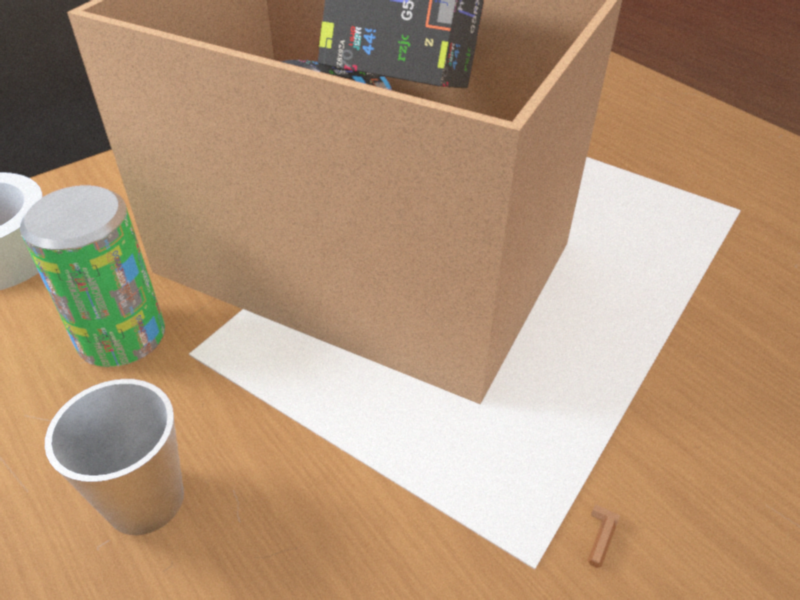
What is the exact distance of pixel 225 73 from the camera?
1.350ft

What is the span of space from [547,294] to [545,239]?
77 millimetres

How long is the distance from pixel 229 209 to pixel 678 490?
353mm

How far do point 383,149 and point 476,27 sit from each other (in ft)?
0.508

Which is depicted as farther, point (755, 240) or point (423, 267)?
point (755, 240)

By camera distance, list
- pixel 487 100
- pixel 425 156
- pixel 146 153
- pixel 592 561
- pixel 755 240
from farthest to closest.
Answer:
pixel 755 240
pixel 487 100
pixel 146 153
pixel 592 561
pixel 425 156

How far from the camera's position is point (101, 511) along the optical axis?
404 mm

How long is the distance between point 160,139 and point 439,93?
0.754ft

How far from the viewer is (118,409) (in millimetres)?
423

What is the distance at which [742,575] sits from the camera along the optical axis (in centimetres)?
41.3

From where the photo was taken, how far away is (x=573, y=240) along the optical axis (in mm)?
629

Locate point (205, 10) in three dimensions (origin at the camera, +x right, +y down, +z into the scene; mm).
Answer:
(-150, -223, 542)

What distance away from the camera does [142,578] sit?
0.409 meters

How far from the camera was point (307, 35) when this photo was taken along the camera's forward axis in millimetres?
607

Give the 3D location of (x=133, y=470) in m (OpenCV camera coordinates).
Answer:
(-0.141, 0.090, 0.371)

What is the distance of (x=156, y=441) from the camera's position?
0.440m

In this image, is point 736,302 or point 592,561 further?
point 736,302
